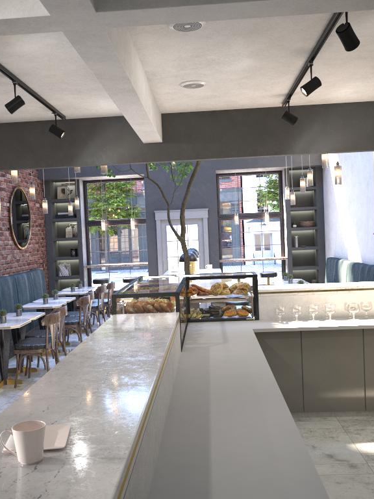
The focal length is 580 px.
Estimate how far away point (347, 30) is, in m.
3.154
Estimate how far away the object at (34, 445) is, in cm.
164.4
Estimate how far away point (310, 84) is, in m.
4.247
